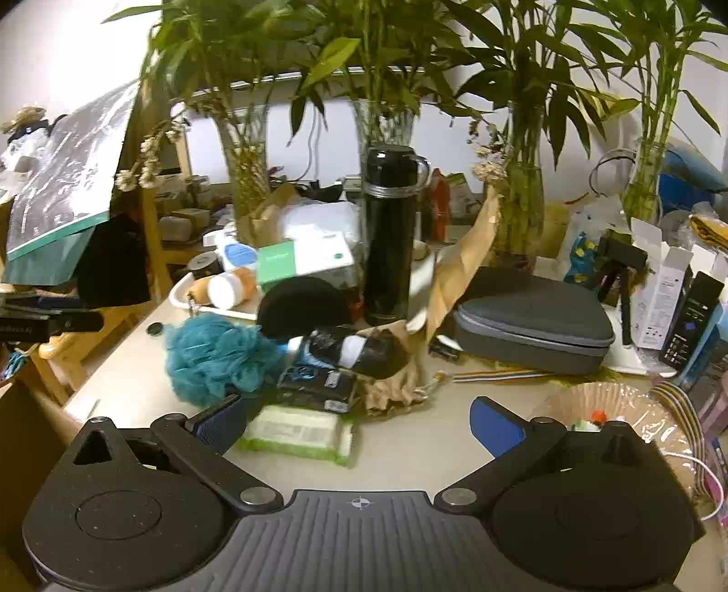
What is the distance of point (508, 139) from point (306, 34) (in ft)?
1.218

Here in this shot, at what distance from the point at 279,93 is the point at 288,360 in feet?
3.194

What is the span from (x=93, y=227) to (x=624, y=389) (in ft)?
3.082

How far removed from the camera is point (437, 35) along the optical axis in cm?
32.7

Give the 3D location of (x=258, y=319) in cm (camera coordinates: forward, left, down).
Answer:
(43.2, 13.7, 3.0)

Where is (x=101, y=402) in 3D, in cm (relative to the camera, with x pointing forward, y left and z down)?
(35.4, 36.3, 14.1)

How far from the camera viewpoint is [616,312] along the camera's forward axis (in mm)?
492

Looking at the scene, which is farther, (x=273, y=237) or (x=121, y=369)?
(x=273, y=237)

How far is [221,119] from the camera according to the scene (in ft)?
1.650

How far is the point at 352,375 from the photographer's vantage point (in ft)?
1.196

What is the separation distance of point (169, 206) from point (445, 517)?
127.8 centimetres

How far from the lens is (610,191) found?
79.9 cm

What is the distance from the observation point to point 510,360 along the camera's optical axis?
1.249ft

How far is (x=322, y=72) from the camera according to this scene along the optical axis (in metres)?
0.341

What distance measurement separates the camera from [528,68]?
361 mm

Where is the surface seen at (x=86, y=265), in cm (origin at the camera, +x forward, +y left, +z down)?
(54.5, 58.2, -7.5)

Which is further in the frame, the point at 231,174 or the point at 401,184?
the point at 231,174

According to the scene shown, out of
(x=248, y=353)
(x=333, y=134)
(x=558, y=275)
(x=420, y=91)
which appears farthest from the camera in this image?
(x=333, y=134)

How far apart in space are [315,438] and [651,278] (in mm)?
501

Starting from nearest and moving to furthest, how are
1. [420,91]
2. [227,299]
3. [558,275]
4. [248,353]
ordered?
[248,353] → [420,91] → [227,299] → [558,275]

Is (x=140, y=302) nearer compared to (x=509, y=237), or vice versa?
(x=509, y=237)

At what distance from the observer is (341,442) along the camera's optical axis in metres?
0.322

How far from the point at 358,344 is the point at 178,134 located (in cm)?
41.2
